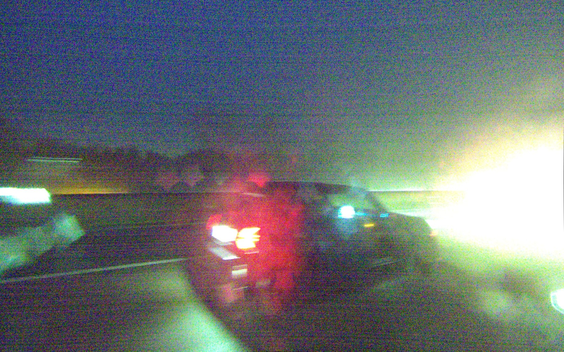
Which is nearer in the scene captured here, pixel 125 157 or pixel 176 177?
pixel 176 177

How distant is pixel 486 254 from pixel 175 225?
19.9ft

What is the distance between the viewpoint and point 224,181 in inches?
144

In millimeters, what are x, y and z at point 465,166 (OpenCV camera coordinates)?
(9534, -587, 15176)

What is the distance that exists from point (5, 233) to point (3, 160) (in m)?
33.7

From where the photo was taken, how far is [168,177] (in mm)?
3286

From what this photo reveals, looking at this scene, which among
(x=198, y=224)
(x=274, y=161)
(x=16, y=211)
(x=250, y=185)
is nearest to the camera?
(x=198, y=224)

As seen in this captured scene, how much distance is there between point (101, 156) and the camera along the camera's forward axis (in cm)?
1953

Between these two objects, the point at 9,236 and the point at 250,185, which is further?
the point at 9,236

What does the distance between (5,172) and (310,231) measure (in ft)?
136

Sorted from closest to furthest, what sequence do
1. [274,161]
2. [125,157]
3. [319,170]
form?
[125,157]
[274,161]
[319,170]

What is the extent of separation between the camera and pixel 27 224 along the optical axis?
7718mm

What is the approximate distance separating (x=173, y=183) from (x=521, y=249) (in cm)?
735

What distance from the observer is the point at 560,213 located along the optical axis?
12833mm

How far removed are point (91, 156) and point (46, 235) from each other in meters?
14.2

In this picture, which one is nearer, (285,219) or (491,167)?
(285,219)

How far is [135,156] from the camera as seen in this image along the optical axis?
67.9 feet

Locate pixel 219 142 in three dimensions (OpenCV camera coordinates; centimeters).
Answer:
(-912, -477, 4057)

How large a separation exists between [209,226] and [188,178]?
0.82 meters

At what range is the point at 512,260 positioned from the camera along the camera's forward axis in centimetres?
555

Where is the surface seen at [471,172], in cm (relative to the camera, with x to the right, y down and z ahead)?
(963, -29, 1488)

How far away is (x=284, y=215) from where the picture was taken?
342cm

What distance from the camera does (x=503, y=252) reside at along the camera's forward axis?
238 inches
